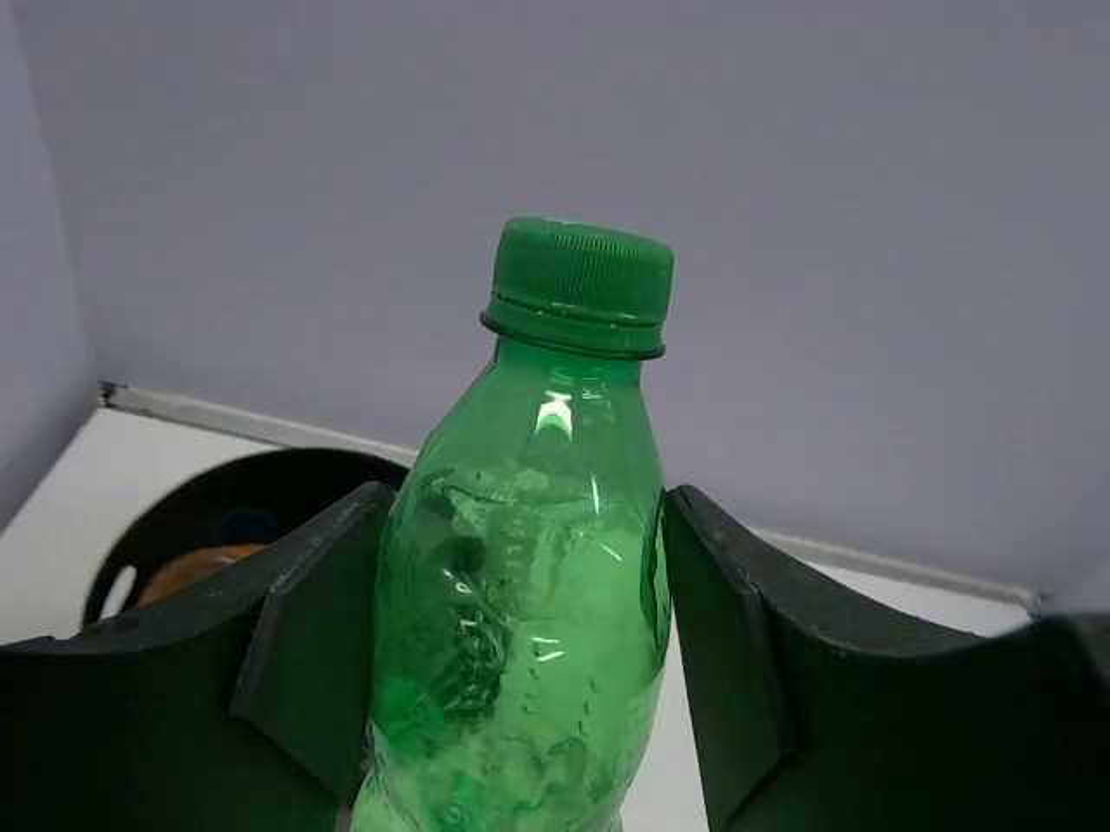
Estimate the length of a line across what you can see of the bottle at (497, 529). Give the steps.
Real size: about 5.0 cm
Edge pixels: (389, 519), (657, 545)
Size in the image = sqrt((657 - 389)^2 + (545 - 519)^2) = 269 px
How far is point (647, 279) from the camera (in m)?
0.117
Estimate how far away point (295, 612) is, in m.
0.091
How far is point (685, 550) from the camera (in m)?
0.124
